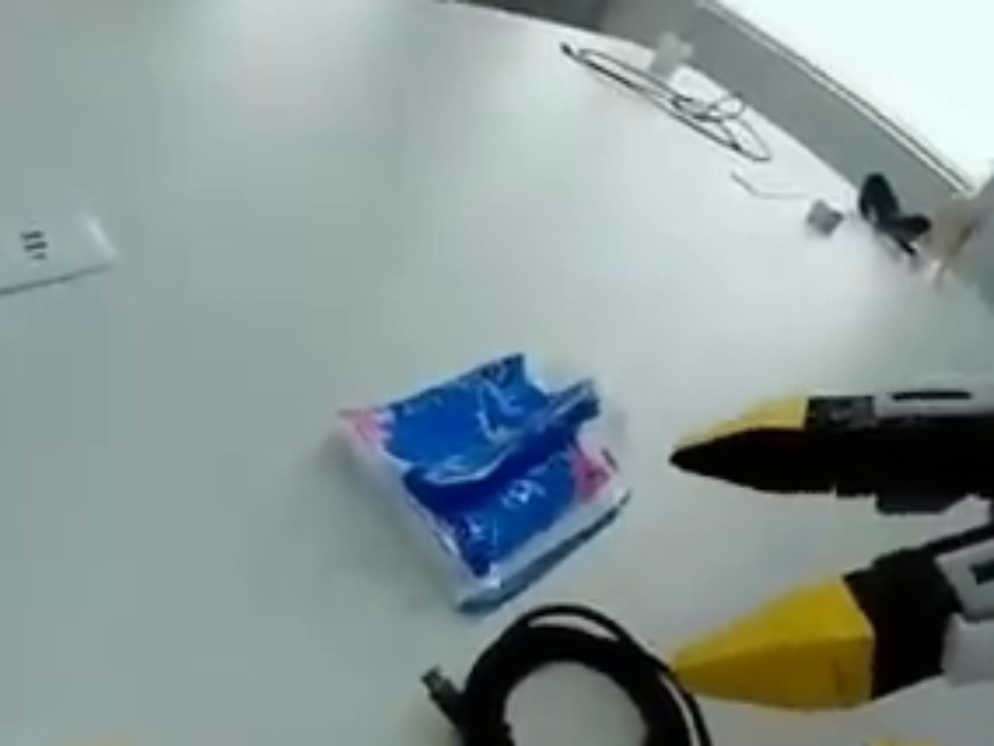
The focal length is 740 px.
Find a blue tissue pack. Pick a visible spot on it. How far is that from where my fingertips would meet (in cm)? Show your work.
Where the fingertips would meet: at (479, 725), depth ≈ 12.4 cm
Blue tissue pack: at (498, 457), depth ≈ 32.8 cm
Ahead = object depth - fingertip depth = 32.8 - 12.4 = 20.4 cm
Right of the fingertips ≈ 0.5 cm
Down from the fingertips ≈ -4.3 cm
Total distance = √(ahead² + right² + down²) = √(20.4² + 0.5² + (-4.3)²) = 20.9 cm
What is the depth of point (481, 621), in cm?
30.3
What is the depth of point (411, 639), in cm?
28.4
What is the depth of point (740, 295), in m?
0.67
